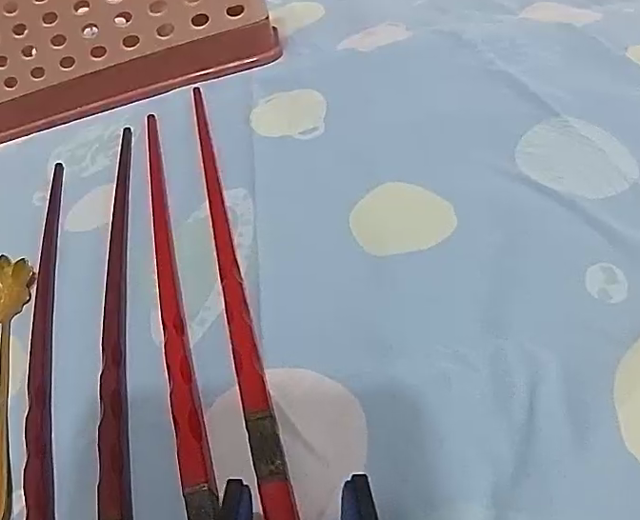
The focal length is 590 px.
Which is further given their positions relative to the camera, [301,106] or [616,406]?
[301,106]

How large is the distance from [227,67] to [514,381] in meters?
0.237

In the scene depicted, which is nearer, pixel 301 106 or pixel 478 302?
pixel 478 302

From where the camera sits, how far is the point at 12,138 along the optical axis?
31.1cm

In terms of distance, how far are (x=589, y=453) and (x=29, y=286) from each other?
0.641ft

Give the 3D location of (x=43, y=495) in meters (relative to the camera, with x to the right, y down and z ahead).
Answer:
(-0.074, 0.060, 0.135)

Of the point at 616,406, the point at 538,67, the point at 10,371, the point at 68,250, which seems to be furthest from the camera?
the point at 538,67

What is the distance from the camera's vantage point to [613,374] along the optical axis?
134 mm

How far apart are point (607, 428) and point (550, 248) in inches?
2.43

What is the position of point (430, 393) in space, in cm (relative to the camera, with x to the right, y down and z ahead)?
(2.7, 3.2, 14.1)

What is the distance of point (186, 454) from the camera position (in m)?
0.138

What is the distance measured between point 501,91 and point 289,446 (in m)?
0.177

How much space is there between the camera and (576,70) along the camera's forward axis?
245 mm

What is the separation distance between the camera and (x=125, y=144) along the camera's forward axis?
0.863 ft

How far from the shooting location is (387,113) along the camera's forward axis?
0.783 ft

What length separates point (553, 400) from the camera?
132 mm

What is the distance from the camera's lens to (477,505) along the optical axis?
0.117 m

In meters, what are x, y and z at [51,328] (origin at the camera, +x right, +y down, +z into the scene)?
(-0.091, 0.021, 0.186)

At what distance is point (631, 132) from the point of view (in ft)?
0.673

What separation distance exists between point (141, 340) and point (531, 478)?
0.117m

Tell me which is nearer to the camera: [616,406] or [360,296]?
[616,406]

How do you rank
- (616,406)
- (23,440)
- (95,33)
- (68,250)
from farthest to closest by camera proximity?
(95,33)
(68,250)
(23,440)
(616,406)

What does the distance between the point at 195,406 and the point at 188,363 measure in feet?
0.049
